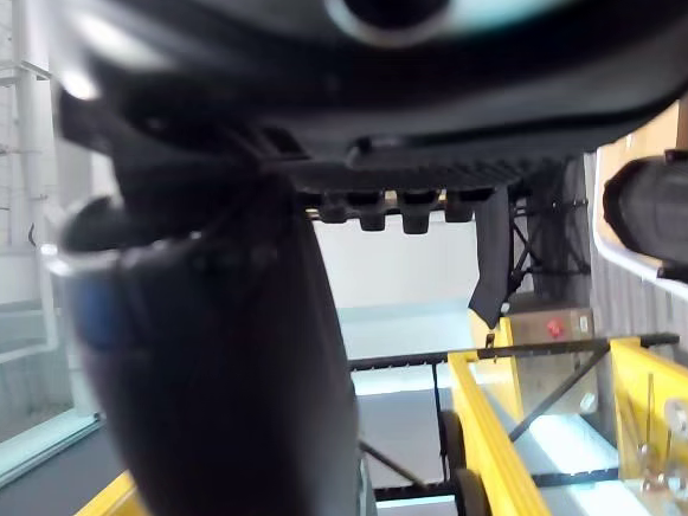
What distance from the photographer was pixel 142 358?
0.153 ft

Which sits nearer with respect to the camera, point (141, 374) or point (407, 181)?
point (141, 374)

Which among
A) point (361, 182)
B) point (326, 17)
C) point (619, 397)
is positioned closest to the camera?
point (326, 17)

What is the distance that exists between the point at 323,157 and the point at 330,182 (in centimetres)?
1.0

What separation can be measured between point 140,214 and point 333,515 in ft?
0.203

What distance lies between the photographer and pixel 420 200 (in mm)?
109

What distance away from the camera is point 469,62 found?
4.7 centimetres

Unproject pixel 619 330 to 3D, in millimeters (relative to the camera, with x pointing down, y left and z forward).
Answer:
(277, -1049, 1311)

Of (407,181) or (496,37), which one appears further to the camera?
(407,181)

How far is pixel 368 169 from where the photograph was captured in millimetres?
66

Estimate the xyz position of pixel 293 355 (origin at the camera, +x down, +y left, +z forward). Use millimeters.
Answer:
(16, 8, 58)

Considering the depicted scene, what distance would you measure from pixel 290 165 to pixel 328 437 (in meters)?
0.049

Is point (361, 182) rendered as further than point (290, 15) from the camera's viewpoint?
Yes

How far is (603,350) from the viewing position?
3.453 ft

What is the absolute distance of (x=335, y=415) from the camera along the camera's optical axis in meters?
0.066

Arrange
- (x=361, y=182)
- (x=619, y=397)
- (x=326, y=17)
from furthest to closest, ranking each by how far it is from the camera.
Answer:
(x=619, y=397) > (x=361, y=182) > (x=326, y=17)

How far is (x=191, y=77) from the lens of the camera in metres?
0.048

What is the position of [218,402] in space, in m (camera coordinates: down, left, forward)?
(0.021, 0.018, 0.051)

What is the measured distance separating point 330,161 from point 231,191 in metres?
0.018

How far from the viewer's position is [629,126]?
0.187 feet

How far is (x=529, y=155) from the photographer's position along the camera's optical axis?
6.3cm

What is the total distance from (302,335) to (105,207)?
0.033m

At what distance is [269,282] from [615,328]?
1694 mm
